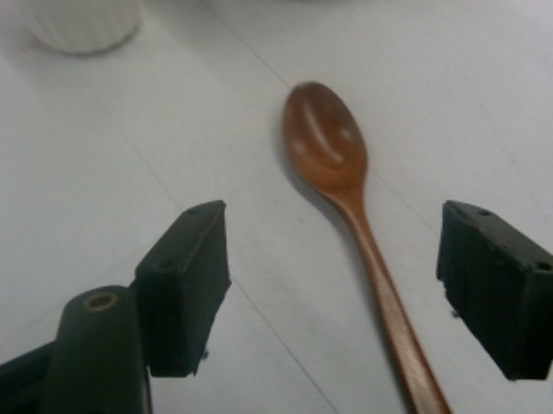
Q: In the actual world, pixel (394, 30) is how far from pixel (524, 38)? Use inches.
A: 3.6 inches
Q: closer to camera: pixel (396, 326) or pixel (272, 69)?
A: pixel (396, 326)
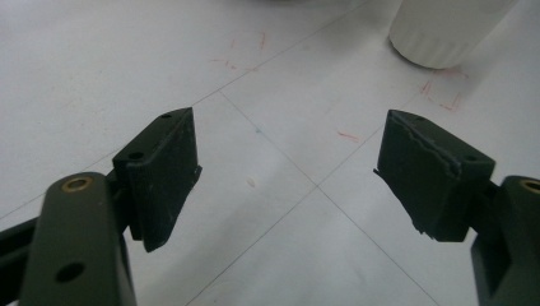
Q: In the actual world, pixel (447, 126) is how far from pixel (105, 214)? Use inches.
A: 8.0 inches
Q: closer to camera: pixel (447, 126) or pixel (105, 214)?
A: pixel (105, 214)
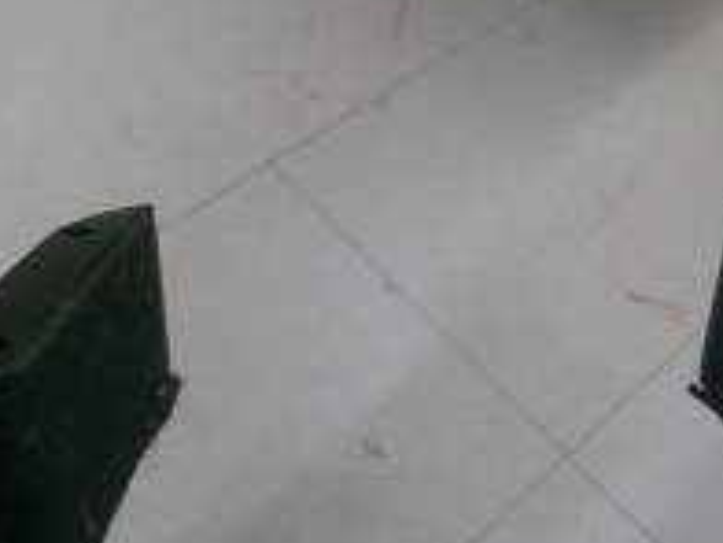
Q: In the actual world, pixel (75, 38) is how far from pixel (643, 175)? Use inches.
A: 5.6 inches
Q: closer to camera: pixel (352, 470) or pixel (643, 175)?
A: pixel (352, 470)
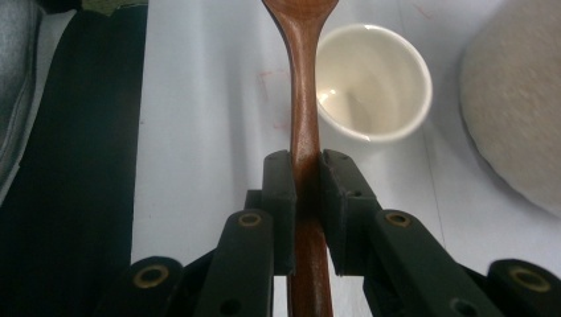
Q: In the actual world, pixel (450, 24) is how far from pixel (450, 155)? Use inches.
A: 4.5 inches
